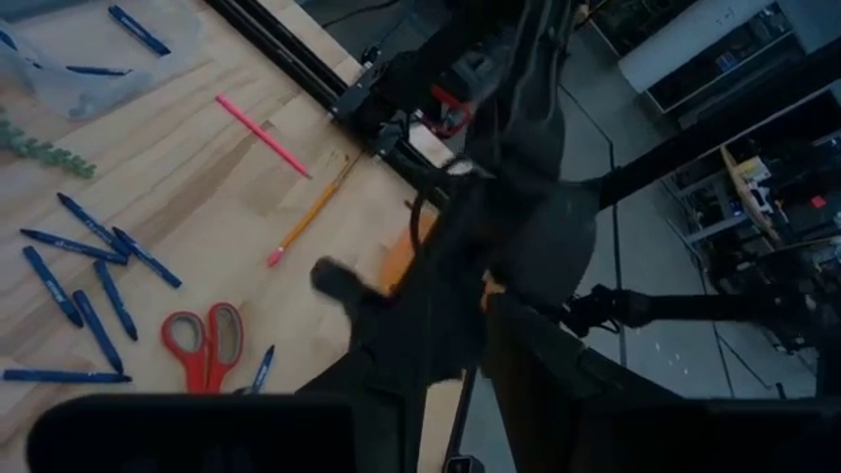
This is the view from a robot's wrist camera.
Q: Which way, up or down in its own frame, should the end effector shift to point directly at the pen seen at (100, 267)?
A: down
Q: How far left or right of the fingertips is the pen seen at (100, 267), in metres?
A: 0.33m left
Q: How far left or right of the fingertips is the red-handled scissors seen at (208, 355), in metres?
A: 0.24m left
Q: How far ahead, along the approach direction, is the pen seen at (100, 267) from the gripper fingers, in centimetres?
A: 28cm
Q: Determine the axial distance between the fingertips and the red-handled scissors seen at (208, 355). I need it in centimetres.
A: 28cm
